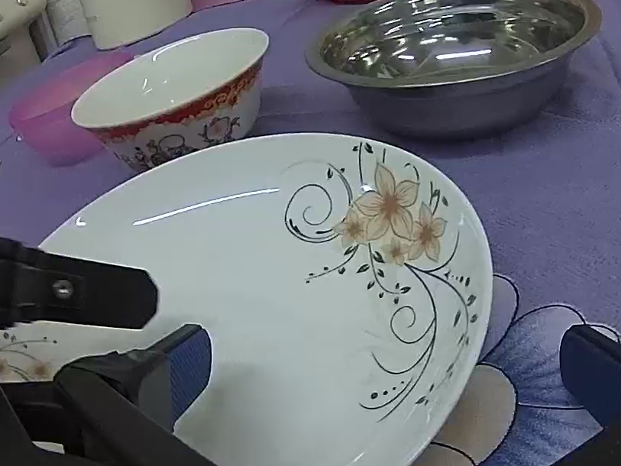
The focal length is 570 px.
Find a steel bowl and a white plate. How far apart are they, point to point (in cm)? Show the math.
Steel bowl: at (428, 89), depth ≈ 22.2 cm
White plate: at (331, 265), depth ≈ 19.6 cm
Gap in the image plane ≈ 7.5 cm
Depth gap = 22.2 − 19.6 = 2.6 cm
Straight-line distance = √(gap in the image plane² + depth gap²) = √(7.5² + 2.6²) = 7.9 cm
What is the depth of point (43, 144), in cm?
31.8
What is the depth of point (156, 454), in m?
0.061
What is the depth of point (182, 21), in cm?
60.6
